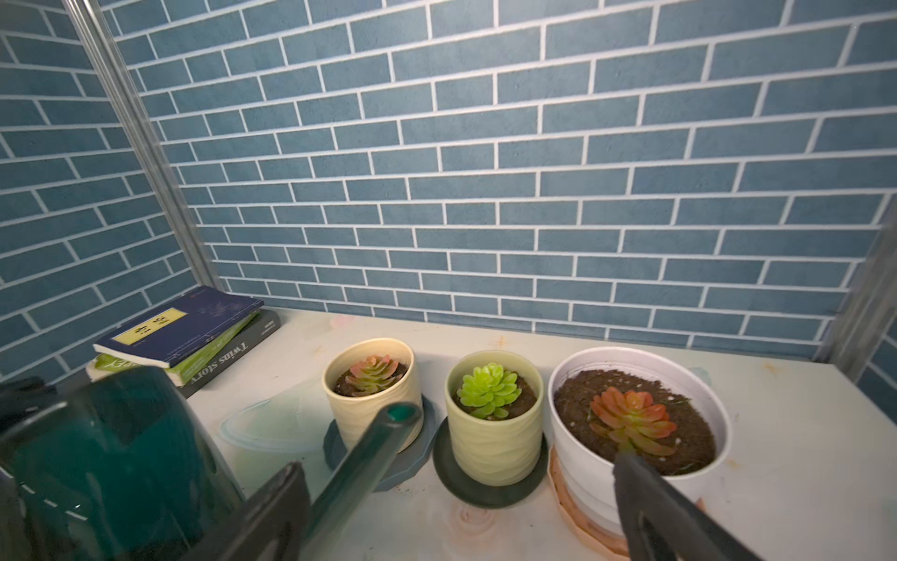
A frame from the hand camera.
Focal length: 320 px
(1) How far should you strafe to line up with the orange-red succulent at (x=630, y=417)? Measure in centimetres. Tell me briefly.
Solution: Probably 14.7 cm to the right.
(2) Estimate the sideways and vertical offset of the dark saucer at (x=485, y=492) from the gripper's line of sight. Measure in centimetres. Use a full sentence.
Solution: The move is 3.2 cm to the right and 23.2 cm down.
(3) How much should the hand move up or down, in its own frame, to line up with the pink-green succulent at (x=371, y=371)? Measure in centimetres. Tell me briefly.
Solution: It's 15.4 cm down.
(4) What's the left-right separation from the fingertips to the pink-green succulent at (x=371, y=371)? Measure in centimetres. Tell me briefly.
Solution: 9.8 cm to the left, more or less.
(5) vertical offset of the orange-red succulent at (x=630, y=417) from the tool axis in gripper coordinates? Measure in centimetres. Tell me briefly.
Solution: Shift 11.8 cm down.
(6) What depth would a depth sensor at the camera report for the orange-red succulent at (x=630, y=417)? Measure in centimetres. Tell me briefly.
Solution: It's roughly 26.3 cm from the lens.
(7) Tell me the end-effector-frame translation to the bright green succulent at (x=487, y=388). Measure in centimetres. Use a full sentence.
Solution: You'd move 3.4 cm to the right, 13.9 cm down and 18.5 cm forward.
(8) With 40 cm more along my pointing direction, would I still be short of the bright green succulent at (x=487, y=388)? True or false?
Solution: false
